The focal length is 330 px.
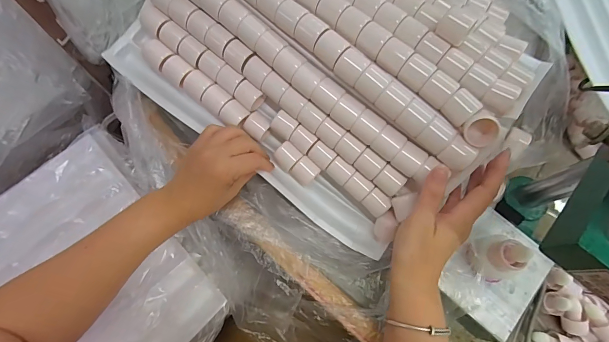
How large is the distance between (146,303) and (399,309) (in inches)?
11.55

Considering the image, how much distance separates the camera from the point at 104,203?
0.44 meters

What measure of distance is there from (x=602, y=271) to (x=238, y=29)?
1.189 feet

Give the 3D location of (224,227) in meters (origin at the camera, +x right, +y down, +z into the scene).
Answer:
(-0.097, 0.069, 0.396)

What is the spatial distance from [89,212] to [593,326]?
63.2cm

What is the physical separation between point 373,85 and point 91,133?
0.40 metres

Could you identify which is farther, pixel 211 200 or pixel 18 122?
pixel 18 122

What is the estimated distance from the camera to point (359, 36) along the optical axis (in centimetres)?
33.6

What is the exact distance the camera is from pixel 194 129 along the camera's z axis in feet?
1.39

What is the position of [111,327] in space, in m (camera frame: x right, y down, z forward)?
(-0.229, 0.187, 0.391)

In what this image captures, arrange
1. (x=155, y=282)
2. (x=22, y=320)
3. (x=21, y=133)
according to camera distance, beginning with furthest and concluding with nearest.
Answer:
(x=21, y=133), (x=155, y=282), (x=22, y=320)

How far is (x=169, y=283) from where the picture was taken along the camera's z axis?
409mm

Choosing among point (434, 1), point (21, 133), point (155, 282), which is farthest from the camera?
point (21, 133)

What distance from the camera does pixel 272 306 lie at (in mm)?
406

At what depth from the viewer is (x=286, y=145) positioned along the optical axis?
1.294 ft

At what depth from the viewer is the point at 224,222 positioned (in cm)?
39.4

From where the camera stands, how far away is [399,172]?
1.133 feet

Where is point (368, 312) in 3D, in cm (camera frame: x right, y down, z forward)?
(7.3, 15.9, 37.0)

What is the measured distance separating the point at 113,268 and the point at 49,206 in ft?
0.60

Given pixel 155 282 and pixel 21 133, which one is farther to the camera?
pixel 21 133

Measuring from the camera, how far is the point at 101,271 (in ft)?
1.06

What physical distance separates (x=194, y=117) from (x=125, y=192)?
0.14 meters

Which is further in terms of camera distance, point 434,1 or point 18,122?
point 18,122
